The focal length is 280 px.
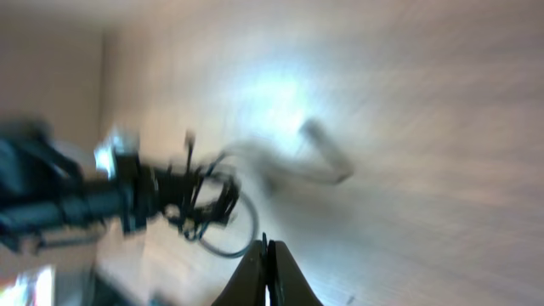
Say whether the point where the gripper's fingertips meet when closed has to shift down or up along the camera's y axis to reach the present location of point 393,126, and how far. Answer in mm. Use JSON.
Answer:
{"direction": "up", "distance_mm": 67}

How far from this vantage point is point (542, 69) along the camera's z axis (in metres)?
0.251

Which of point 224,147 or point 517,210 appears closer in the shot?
point 517,210

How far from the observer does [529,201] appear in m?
0.257

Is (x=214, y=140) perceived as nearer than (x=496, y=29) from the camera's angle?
No

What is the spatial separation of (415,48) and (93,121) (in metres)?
0.954

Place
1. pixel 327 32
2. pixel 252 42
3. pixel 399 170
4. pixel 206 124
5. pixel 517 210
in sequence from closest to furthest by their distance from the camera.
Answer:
pixel 517 210, pixel 399 170, pixel 327 32, pixel 252 42, pixel 206 124

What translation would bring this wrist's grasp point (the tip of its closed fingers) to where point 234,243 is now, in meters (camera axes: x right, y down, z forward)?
(-0.064, 0.133, 0.413)

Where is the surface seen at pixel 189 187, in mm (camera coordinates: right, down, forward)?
(-105, 46, 363)

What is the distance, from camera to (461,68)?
0.950ft

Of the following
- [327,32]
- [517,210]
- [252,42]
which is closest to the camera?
[517,210]

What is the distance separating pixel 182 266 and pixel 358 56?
553 mm

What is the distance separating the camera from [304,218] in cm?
41.1

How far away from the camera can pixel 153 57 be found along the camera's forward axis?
68.9 centimetres

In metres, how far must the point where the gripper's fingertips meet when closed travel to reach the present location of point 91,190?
0.278

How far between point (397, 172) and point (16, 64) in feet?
3.214

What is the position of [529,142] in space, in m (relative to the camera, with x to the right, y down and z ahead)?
(0.245, -0.009, 0.256)

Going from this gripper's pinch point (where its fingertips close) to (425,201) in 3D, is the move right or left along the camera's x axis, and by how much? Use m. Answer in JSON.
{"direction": "right", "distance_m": 0.178}

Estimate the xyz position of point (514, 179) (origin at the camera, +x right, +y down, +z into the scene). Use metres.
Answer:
(0.237, 0.026, 0.263)

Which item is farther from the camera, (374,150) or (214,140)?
(214,140)

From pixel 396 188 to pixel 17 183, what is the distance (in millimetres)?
396

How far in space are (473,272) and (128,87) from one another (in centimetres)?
84.5

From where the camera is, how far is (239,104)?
19.63 inches

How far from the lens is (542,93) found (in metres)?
0.251

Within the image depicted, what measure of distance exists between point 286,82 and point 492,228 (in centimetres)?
31.4

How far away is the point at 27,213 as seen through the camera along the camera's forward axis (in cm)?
26.6

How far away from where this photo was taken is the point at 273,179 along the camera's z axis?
44.9 centimetres
